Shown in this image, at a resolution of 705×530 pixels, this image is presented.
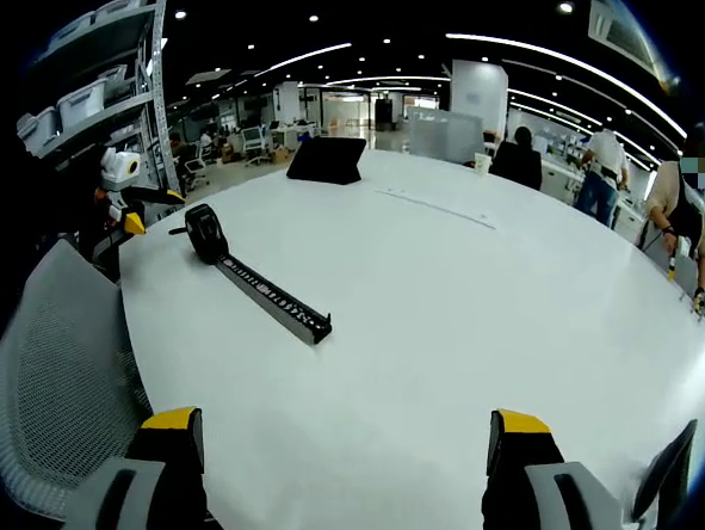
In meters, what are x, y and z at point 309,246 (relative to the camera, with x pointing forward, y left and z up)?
(0.364, 0.062, 0.027)

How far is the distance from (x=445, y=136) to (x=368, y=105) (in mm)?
5298

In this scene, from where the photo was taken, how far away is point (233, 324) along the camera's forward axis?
0.247 metres

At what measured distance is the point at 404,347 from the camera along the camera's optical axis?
8.69 inches

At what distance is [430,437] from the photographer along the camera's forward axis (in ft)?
0.491

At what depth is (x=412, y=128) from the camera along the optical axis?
1103 mm

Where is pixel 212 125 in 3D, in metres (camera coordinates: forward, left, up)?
(4.554, 3.157, 3.300)

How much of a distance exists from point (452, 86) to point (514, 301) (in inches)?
214.39

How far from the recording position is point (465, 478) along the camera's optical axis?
4.66 inches

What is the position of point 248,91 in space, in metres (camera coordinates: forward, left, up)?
(4.681, 2.434, 4.271)

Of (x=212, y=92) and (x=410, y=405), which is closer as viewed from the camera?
(x=410, y=405)

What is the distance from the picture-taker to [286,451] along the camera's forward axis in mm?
142

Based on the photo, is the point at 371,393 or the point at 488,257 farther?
the point at 488,257

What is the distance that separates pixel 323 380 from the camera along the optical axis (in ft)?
0.638

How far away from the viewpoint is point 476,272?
31.5 centimetres

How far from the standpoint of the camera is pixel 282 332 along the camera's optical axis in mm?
238

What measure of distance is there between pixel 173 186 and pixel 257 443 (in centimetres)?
121.7

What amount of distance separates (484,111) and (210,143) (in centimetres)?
556.1

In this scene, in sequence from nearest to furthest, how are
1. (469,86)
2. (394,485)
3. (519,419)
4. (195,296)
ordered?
1. (519,419)
2. (394,485)
3. (195,296)
4. (469,86)

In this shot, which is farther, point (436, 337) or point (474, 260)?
point (474, 260)

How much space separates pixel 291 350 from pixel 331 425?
0.083 metres

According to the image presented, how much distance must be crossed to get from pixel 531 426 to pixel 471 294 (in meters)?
0.224

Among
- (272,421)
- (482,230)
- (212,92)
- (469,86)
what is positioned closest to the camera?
(272,421)
